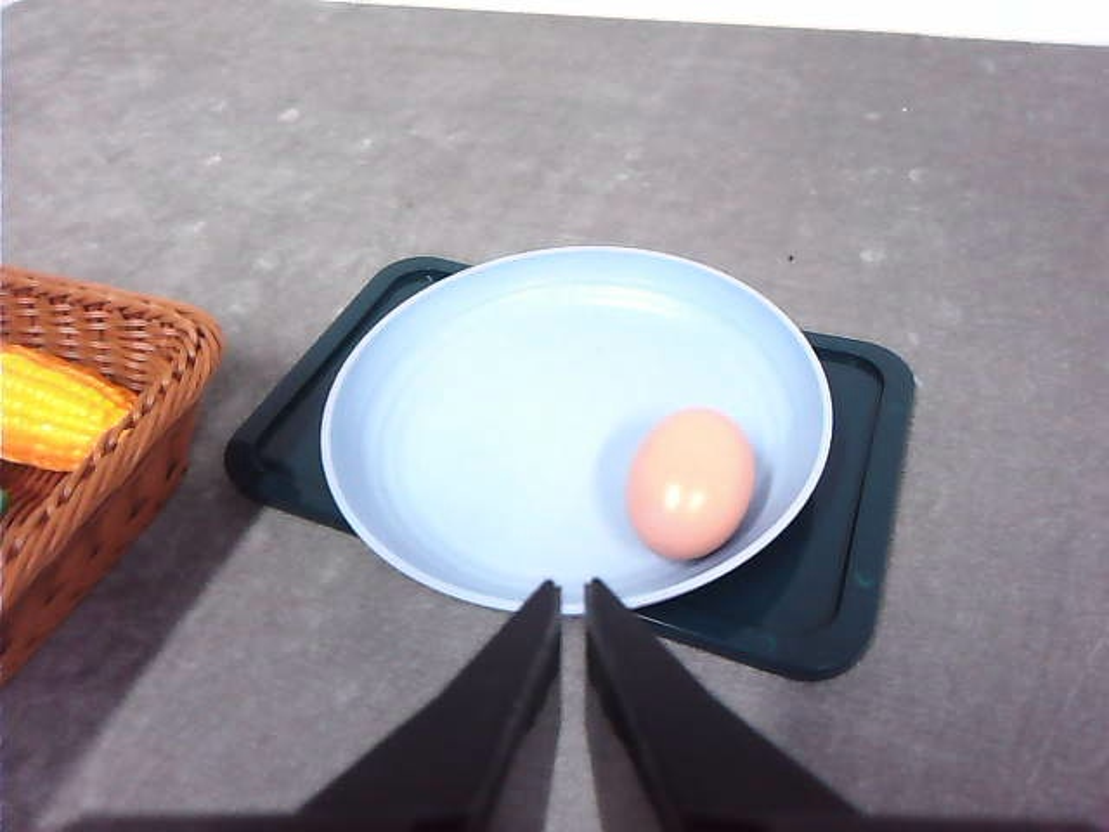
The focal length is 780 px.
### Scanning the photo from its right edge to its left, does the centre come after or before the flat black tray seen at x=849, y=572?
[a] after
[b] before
[a] after

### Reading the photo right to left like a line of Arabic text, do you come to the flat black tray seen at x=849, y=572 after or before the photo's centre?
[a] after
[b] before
[b] before

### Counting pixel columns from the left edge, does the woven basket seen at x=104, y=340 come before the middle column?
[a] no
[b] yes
[b] yes

